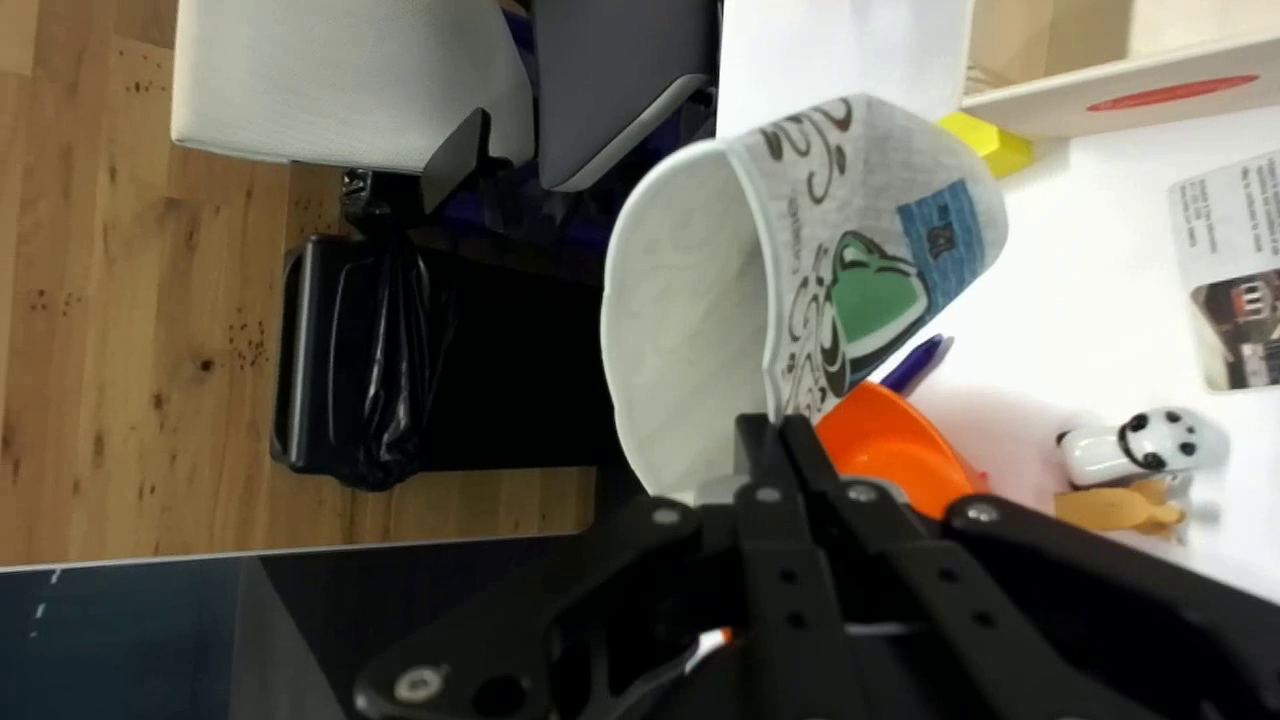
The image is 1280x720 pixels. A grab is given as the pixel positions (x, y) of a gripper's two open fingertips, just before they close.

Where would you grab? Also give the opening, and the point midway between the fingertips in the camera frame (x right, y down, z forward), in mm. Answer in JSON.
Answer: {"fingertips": [[1116, 395], [1158, 565]], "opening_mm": 68, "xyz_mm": [196, 45, 292]}

